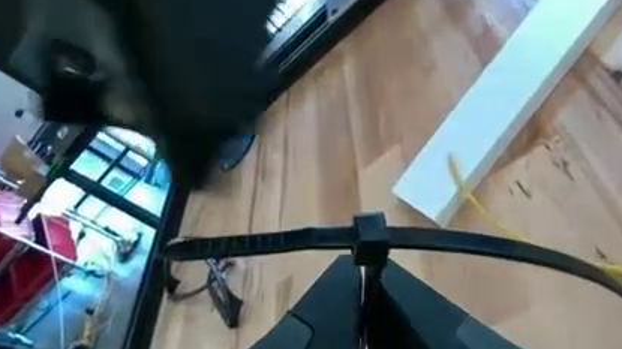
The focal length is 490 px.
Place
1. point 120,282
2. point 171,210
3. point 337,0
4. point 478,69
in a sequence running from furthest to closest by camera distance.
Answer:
point 120,282
point 171,210
point 337,0
point 478,69

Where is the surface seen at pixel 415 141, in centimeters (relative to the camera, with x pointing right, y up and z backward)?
(6.9, 2.1, -31.7)

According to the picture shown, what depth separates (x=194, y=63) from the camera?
0.279 ft

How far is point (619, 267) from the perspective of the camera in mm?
180

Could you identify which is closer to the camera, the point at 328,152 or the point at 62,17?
the point at 62,17

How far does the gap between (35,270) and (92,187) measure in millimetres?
880

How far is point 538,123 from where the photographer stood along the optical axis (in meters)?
0.248

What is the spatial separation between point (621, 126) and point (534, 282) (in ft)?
0.262

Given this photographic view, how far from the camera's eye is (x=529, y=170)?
0.237 metres

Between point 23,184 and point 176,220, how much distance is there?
1876mm

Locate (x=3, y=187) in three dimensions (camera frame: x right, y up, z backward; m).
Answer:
(-1.746, -0.078, -2.761)

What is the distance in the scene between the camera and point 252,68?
91 mm

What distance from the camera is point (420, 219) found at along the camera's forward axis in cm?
27.4

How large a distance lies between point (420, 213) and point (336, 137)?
0.139 meters

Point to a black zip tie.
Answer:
(405, 241)

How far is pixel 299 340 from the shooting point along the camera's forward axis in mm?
64

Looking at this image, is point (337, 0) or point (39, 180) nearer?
point (337, 0)

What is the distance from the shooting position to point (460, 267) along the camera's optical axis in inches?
9.27
